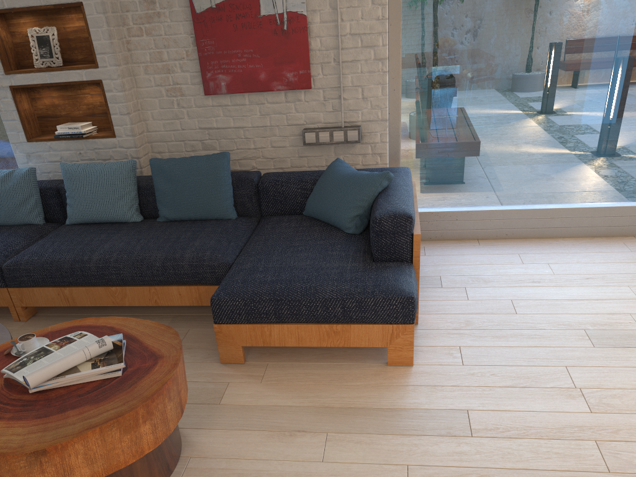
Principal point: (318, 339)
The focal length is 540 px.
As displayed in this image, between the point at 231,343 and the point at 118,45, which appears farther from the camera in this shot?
the point at 118,45

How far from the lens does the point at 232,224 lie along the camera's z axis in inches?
136

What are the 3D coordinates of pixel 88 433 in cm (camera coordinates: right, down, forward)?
(-73, 30, 173)

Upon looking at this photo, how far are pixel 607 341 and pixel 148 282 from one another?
252cm

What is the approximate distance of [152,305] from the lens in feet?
10.6

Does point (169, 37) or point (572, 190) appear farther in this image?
point (572, 190)

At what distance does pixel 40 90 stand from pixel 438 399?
356 cm

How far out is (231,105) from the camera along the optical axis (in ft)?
12.4

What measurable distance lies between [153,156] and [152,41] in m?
0.76

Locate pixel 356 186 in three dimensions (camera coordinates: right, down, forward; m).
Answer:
(0.23, -0.90, 3.16)

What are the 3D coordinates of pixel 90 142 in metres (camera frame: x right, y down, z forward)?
(-1.61, -1.40, 3.85)

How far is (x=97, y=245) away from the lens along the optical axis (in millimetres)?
3294

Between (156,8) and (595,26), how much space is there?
2.78 m

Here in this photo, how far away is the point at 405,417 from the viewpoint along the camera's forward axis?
2368 mm

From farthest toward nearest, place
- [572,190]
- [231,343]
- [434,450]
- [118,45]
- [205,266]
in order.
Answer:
[572,190], [118,45], [205,266], [231,343], [434,450]

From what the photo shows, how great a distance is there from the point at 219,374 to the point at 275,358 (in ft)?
0.99

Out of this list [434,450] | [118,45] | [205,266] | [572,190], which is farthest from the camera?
[572,190]

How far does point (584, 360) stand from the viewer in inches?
104

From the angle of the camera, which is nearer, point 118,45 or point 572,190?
point 118,45

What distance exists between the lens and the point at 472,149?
12.5ft

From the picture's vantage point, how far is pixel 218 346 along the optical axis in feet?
9.14

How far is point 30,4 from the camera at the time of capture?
3.44 metres

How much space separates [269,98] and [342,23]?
2.18 feet
